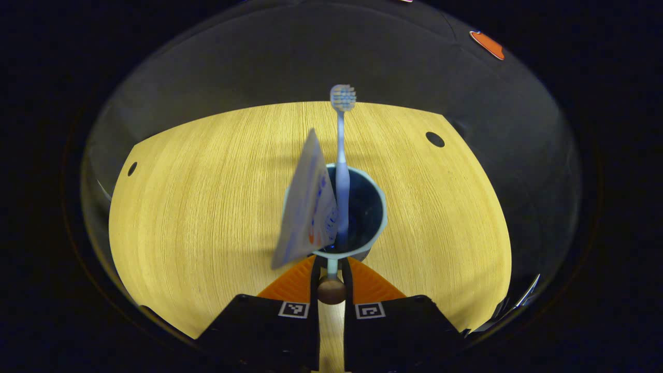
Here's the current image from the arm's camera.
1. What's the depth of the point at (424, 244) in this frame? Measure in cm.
approx. 27.9 centimetres
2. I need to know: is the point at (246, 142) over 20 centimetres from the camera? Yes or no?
yes
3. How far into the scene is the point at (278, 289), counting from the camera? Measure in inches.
approx. 3.3 inches
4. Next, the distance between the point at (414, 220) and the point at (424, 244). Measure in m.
approx. 0.061 metres
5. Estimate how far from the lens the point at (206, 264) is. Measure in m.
approx. 0.225 metres
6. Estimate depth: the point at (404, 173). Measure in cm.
approx. 35.5 centimetres
